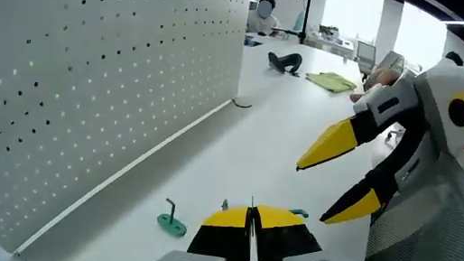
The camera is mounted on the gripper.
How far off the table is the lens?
It's 26.6cm up.
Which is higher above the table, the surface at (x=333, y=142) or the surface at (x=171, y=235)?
The surface at (x=333, y=142) is higher.
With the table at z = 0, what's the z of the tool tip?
The drop is 15.7cm.
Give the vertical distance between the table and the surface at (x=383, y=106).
It's 22.2cm up.
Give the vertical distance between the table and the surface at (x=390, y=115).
It's 21.8cm up.
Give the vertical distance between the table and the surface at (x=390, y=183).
Its height is 17.8cm.
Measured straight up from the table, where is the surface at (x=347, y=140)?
Its height is 19.6cm.
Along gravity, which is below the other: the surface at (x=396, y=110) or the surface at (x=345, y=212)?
The surface at (x=345, y=212) is lower.
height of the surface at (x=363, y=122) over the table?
Its height is 20.8cm.
